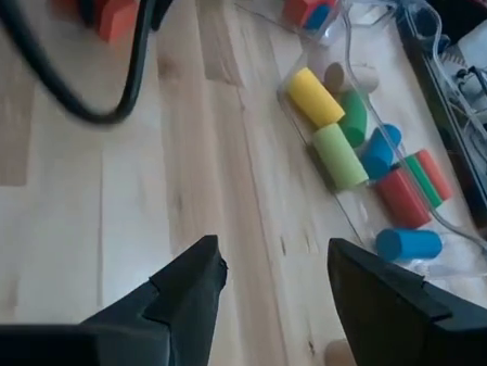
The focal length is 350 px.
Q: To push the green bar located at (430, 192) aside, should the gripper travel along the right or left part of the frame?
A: right
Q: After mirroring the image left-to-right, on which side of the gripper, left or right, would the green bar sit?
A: left
